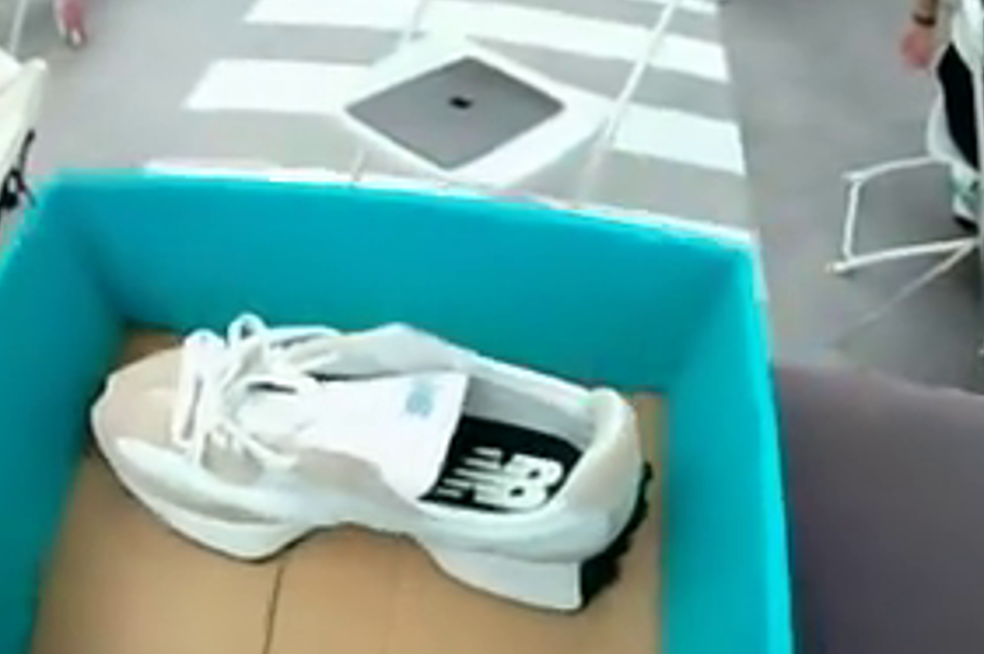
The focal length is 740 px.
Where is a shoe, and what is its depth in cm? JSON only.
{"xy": [372, 456], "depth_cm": 29.3}
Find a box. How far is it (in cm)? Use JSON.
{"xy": [733, 613], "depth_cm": 29.8}
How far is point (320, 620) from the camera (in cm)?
35.3
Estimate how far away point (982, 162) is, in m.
1.309
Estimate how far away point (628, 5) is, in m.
2.159
